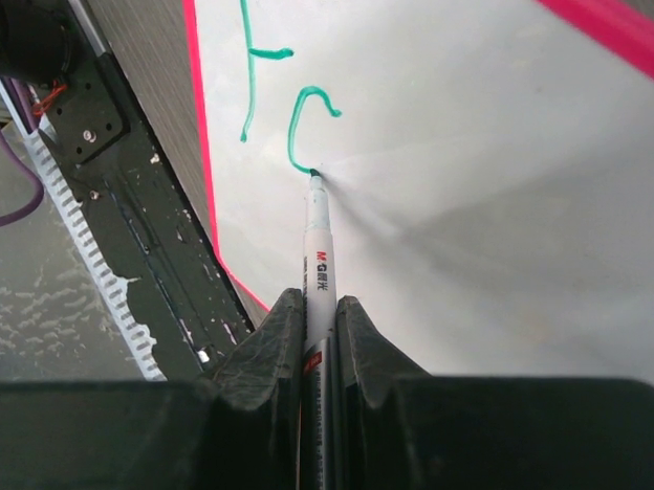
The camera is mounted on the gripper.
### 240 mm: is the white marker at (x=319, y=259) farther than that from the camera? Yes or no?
No

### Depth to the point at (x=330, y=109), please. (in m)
About 0.146 m

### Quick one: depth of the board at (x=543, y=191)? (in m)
About 0.109 m

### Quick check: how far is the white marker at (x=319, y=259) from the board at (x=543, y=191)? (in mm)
About 63 mm

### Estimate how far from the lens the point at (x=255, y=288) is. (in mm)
About 325 mm

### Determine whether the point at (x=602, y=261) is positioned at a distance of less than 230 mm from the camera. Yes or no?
Yes

